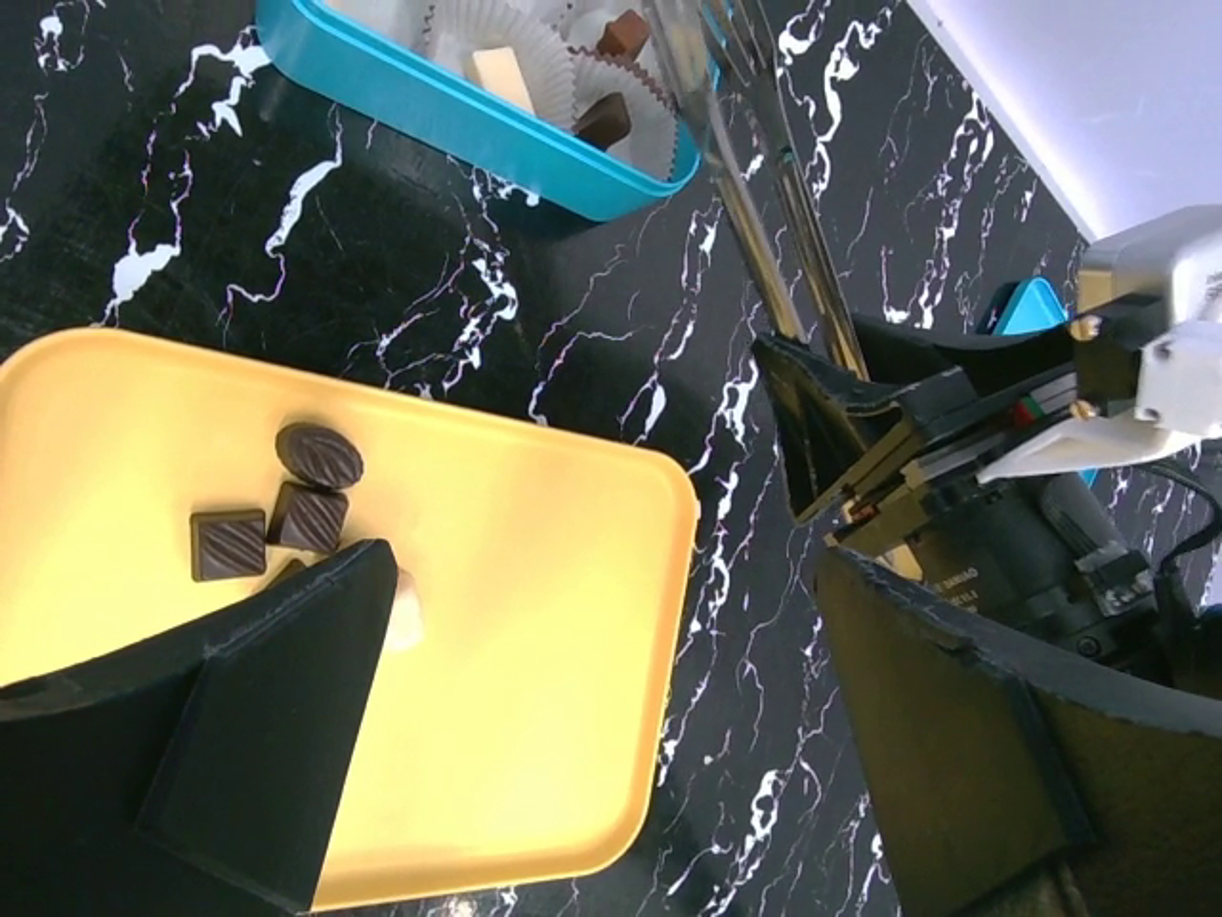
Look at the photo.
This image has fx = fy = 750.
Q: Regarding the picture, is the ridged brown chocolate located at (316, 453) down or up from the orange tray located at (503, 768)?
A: up
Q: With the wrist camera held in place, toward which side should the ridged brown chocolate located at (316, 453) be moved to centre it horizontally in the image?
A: right
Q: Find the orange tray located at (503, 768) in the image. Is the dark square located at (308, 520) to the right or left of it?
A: left
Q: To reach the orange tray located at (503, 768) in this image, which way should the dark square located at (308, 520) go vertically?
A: down
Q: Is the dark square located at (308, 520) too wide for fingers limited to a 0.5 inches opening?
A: Yes.
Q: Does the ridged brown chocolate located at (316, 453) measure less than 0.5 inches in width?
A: No.
